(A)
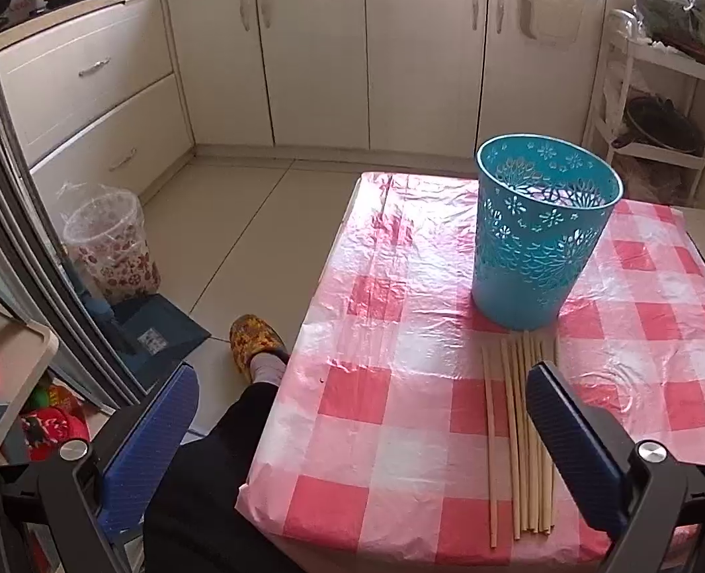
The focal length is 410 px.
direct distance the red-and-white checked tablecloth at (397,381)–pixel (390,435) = 5 cm
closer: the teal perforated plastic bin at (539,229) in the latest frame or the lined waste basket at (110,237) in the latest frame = the teal perforated plastic bin
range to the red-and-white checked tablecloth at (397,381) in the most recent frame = 35 cm
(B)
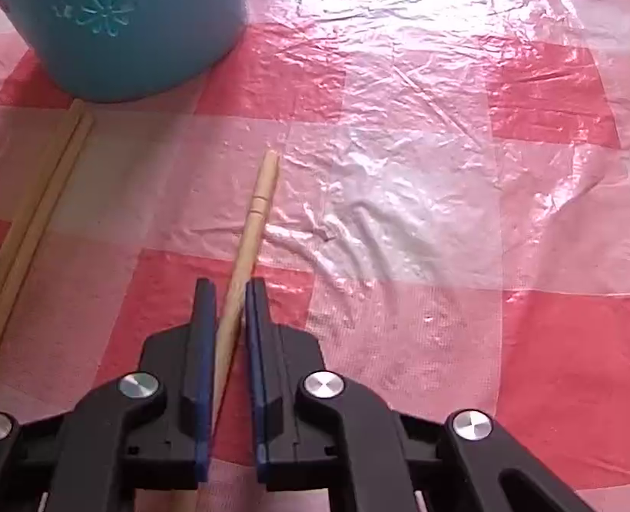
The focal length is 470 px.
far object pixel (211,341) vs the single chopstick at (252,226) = the single chopstick at (252,226)
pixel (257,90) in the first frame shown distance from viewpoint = 131 cm
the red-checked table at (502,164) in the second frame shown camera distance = 15 cm
